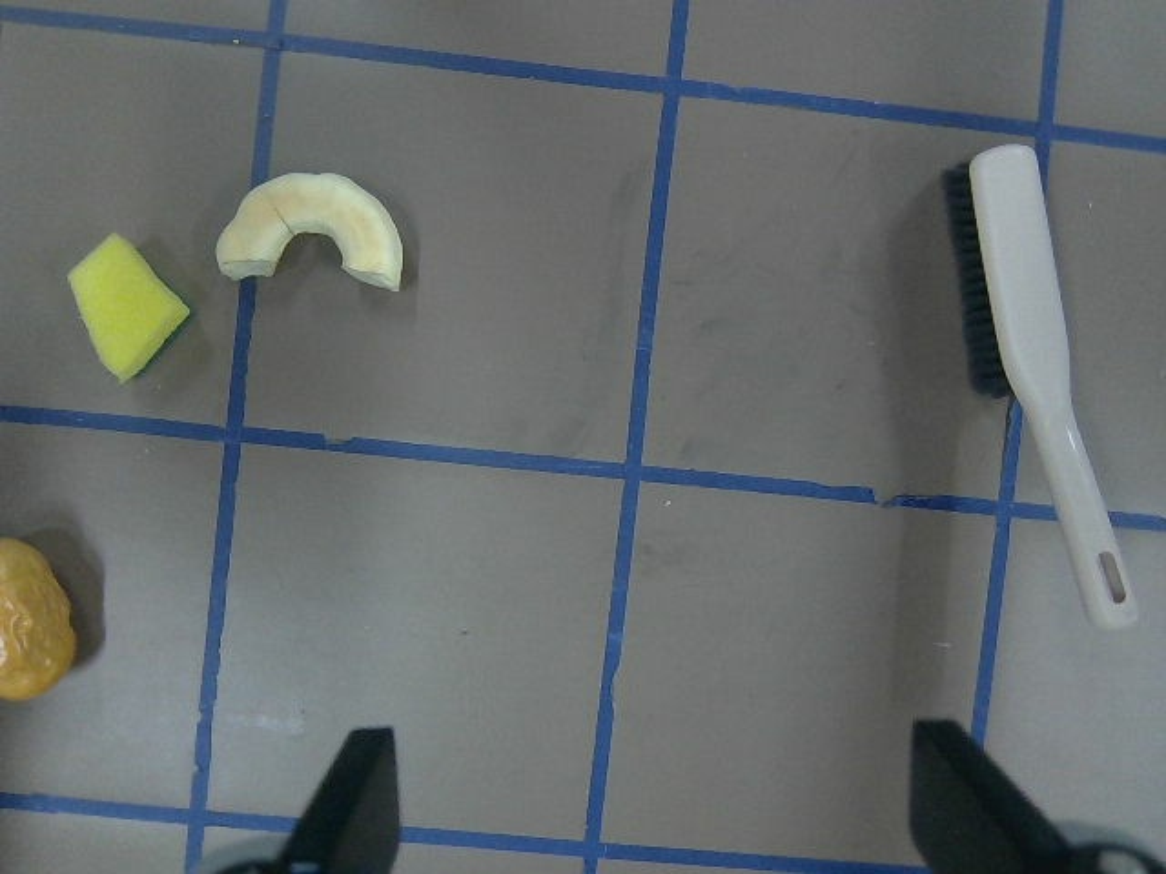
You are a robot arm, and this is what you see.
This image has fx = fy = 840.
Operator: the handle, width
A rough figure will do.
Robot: About 0.03 metres.
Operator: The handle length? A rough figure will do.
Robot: About 0.12 metres.
